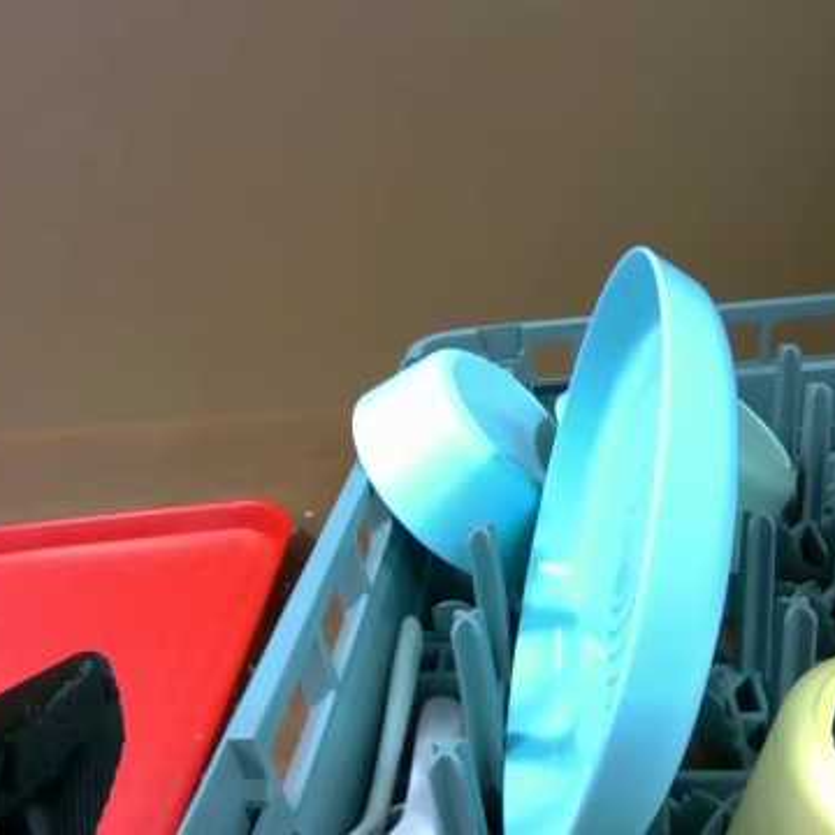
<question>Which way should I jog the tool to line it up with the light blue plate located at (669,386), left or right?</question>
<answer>Right</answer>
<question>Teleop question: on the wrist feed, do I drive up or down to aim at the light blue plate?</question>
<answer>Up</answer>
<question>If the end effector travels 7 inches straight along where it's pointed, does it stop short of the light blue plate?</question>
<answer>No</answer>
